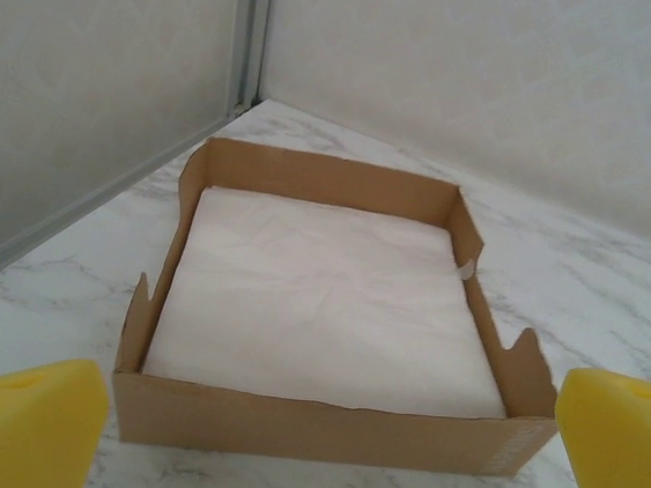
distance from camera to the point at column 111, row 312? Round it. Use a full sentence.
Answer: Looking through the camera, the point at column 111, row 312 is about 10 inches away.
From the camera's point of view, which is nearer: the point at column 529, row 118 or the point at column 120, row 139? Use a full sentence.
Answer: When the point at column 529, row 118 and the point at column 120, row 139 are compared by distance to the camera, the closer is the point at column 120, row 139.
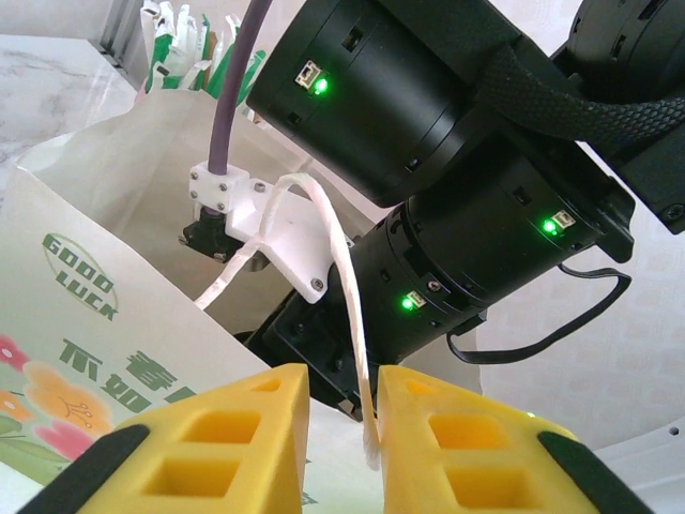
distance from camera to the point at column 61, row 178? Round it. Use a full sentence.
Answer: Looking through the camera, the point at column 61, row 178 is about 6 inches away.
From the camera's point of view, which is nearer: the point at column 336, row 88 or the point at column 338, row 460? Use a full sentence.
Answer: When the point at column 336, row 88 and the point at column 338, row 460 are compared by distance to the camera, the closer is the point at column 336, row 88.
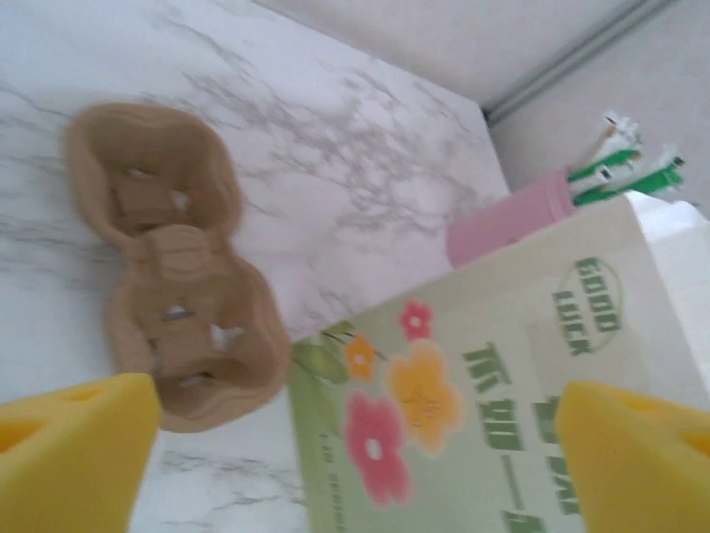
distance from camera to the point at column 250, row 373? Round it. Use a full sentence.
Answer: Looking through the camera, the point at column 250, row 373 is about 12 inches away.
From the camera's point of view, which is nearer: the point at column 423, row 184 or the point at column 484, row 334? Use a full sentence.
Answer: When the point at column 423, row 184 and the point at column 484, row 334 are compared by distance to the camera, the closer is the point at column 484, row 334.
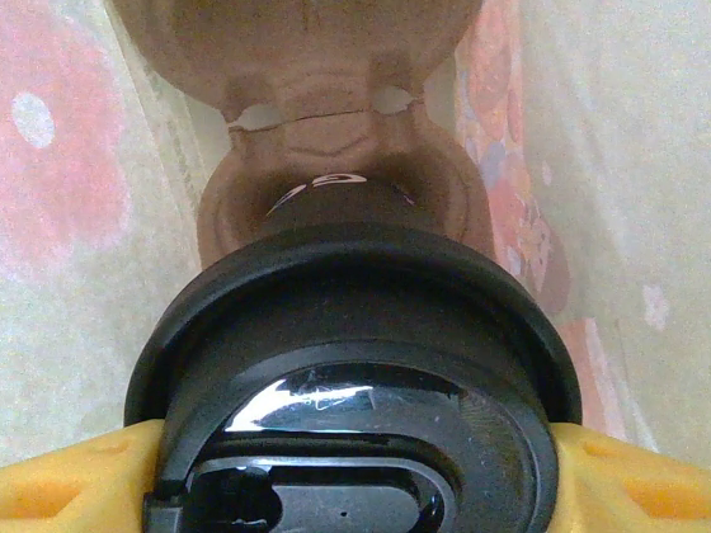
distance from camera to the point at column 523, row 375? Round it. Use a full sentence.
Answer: Looking through the camera, the point at column 523, row 375 is about 3 inches away.
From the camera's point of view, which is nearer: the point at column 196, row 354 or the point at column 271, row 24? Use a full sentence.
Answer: When the point at column 196, row 354 and the point at column 271, row 24 are compared by distance to the camera, the closer is the point at column 196, row 354.
